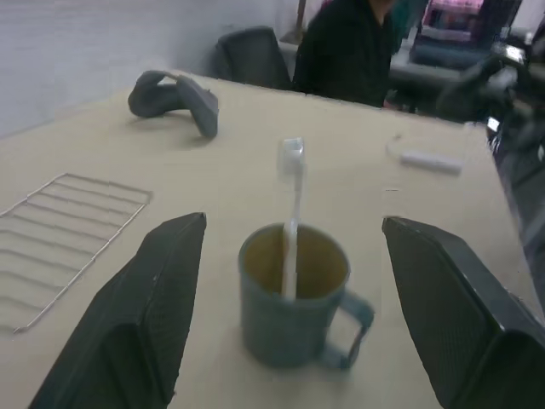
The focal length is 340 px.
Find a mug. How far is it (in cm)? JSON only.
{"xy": [284, 331], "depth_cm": 23.8}
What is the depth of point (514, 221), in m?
0.466
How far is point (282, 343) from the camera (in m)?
0.248
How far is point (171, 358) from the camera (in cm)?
7.0
